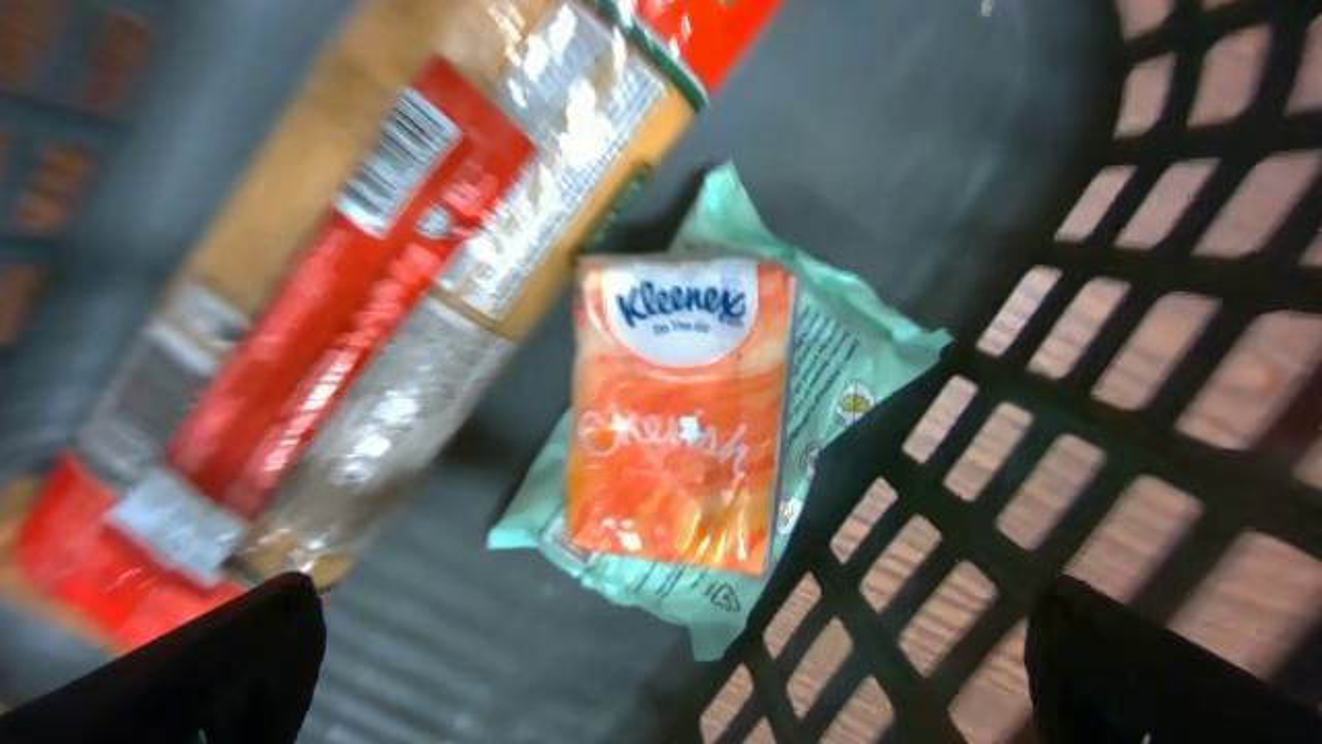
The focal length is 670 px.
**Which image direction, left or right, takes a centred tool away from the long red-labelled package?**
right

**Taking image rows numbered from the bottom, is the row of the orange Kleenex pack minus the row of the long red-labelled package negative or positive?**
negative

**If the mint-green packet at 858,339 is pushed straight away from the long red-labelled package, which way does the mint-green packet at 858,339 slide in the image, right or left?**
right

